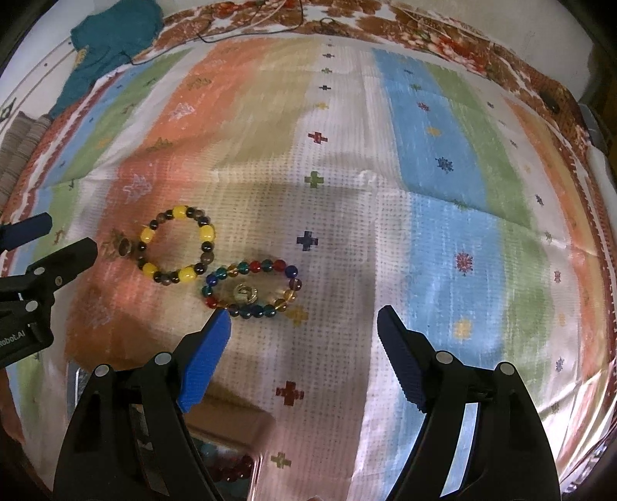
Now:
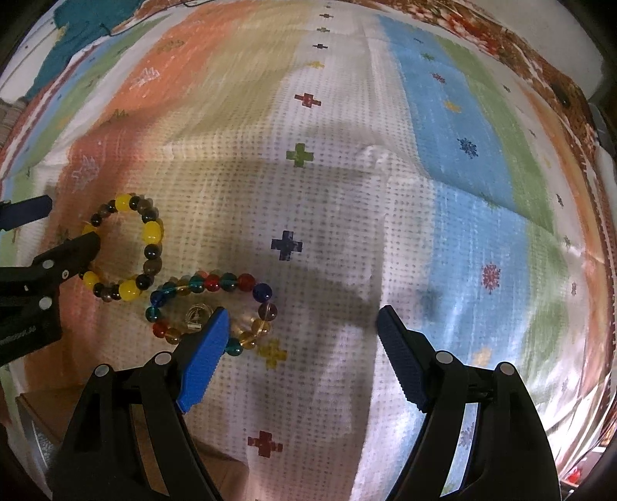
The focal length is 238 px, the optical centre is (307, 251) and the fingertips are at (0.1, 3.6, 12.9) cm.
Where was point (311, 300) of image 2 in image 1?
[325, 277]
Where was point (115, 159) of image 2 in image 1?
[166, 178]
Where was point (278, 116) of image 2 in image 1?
[297, 151]
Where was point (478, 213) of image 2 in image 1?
[449, 214]
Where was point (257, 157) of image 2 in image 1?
[283, 181]
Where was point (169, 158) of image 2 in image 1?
[215, 180]
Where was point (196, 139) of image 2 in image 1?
[237, 167]
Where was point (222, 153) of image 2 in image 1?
[258, 178]
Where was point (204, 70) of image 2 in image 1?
[233, 108]
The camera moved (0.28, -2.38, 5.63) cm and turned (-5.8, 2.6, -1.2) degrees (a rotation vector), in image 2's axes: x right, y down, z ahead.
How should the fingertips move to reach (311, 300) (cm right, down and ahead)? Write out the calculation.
Match in image 1: (325, 277)
Lens distortion: small
Without the rotation = (325, 277) rotated by (5.8, -2.6, 1.2) degrees = (314, 253)
Parallax in y = 253 - 300 = -47 px
Pixels from centre = 253 - 251 = 2 px
Depth = (focal length * move down - pixels from centre * move ahead) / parallax = (238 * (-2.38) - 2 * 5.63) / (-47) = (-566.44 - 11.26) / (-47) = -577.7 / (-47) = 12.3 cm
Right of the camera = (x - centre x) * depth / focal length = (311 - 307) * 12.3 / 238 = 0.2 cm
Down from the camera = (y - centre y) * depth / focal length = (300 - 251) * 12.3 / 238 = 2.5 cm
Offset = (right, down, depth) - fingertips = (0.2, 2.5, 12.3) - (0.1, 3.6, 12.9) = (0.1, -1.1, -0.6) cm
Between the fingers? maybe
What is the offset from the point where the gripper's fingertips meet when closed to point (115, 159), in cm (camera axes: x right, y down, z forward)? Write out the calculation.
Match in image 1: (166, 178)
Lens distortion: too large to triangulate
Depth: about 13.5 cm
Right of the camera: about -15.7 cm
Down from the camera: about -7.6 cm
Offset = (right, down, depth) - fingertips = (-15.7, -7.6, 13.5) - (0.1, 3.6, 12.9) = (-15.8, -11.2, 0.6) cm
Between the fingers? no
